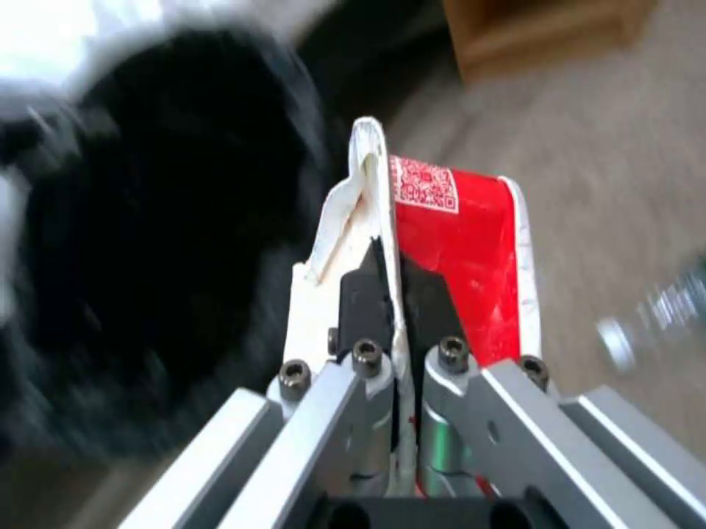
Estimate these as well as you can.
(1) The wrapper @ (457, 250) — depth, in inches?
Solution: 6.2 inches
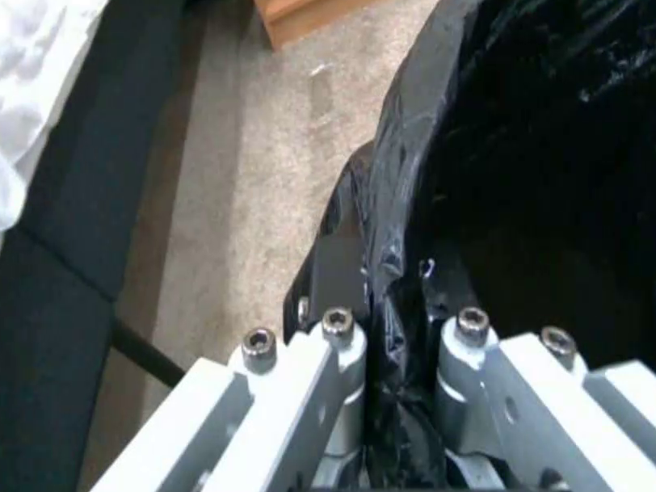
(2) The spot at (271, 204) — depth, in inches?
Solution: 27.8 inches
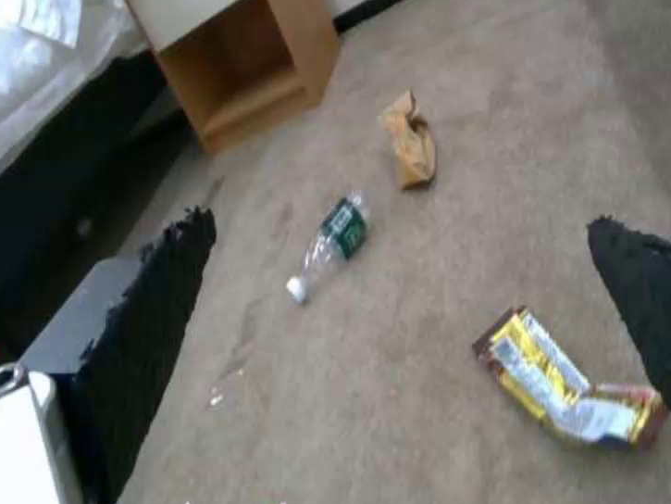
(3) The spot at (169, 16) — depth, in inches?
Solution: 47.0 inches
